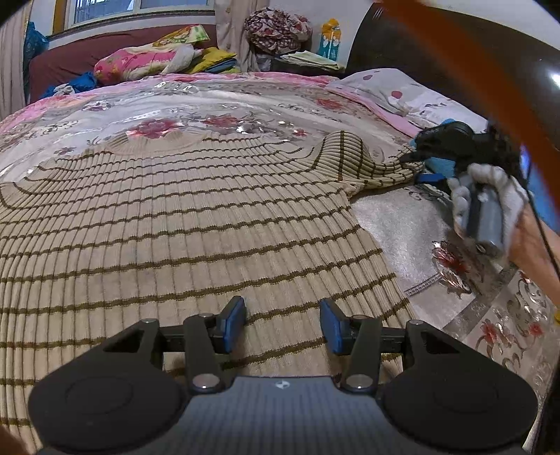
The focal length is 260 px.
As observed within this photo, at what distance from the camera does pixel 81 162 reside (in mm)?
259

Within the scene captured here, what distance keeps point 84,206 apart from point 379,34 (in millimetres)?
1582

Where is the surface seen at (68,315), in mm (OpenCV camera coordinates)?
(-141, 47, 125)

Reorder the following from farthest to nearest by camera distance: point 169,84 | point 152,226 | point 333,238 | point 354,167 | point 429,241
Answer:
point 169,84
point 354,167
point 429,241
point 333,238
point 152,226

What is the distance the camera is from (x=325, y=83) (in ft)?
3.42

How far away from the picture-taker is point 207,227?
0.20 metres

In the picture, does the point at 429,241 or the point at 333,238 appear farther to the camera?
the point at 429,241

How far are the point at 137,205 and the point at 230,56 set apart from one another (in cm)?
173.3

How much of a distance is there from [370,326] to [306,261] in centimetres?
10.4

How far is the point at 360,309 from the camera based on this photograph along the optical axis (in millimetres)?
173

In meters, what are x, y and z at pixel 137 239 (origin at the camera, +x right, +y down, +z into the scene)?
(-0.111, -0.004, 0.178)

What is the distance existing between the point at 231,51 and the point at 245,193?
204.8 centimetres

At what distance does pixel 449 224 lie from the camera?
300 millimetres

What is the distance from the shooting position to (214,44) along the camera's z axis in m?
1.53

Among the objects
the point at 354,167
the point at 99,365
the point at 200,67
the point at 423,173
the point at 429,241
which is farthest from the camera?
the point at 200,67

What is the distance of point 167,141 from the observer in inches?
12.78

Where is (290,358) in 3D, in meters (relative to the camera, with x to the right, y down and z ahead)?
(0.005, 0.065, 0.141)

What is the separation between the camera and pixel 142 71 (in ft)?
3.72

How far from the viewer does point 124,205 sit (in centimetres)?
20.5

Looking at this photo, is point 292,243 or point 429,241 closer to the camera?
point 292,243

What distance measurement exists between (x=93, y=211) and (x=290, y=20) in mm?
1990

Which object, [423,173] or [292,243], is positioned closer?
[292,243]

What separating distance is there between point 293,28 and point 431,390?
208.0cm
